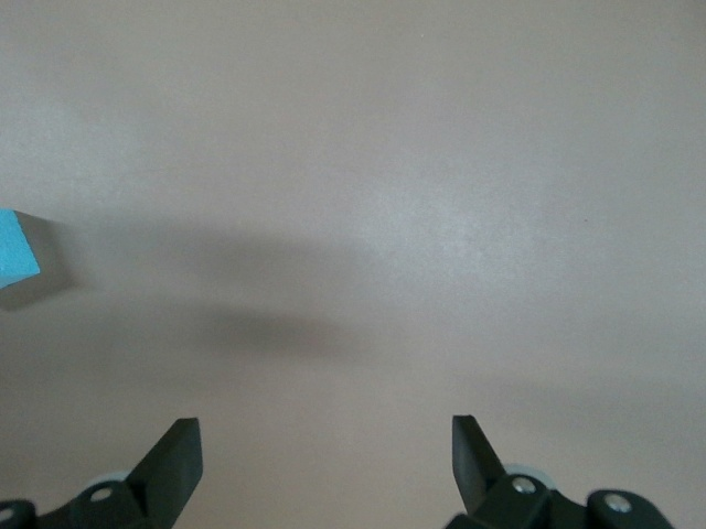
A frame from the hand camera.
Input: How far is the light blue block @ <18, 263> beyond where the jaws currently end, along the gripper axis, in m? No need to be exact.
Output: Looks like 0.19 metres.
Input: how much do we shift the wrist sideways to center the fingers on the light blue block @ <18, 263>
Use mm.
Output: Best guess: 262 millimetres to the left.
